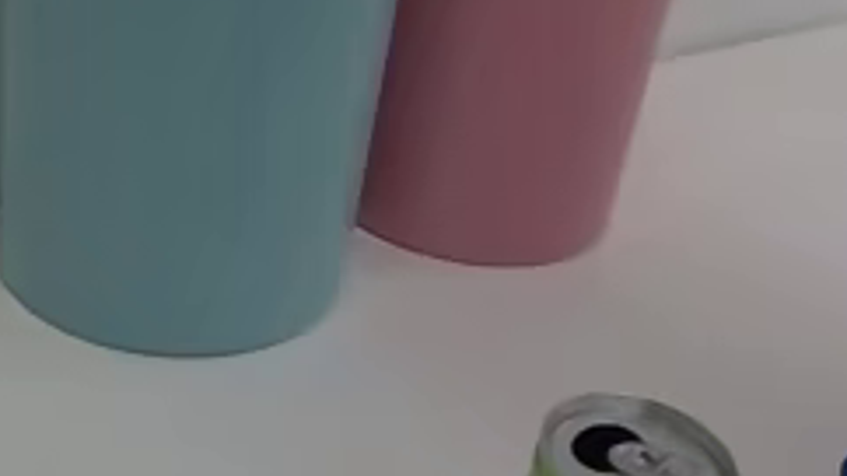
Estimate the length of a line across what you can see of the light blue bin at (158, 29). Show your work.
Real size ≈ 14.2 cm
Edge pixels: (7, 27), (385, 33)
Size in pixels = √((385 - 7)² + (33 - 27)²) = 378 px
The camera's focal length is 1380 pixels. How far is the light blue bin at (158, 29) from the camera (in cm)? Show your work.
Distance = focal length · real size / size in pixels = 1380 · 14.2 / 378 = 51.8 cm
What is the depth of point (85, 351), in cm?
54.1
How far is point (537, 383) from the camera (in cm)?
55.8
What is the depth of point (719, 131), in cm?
81.2
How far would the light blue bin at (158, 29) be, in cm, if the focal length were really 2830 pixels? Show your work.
Distance = focal length · real size / size in pixels = 2830 · 14.2 / 378 = 106.3 cm
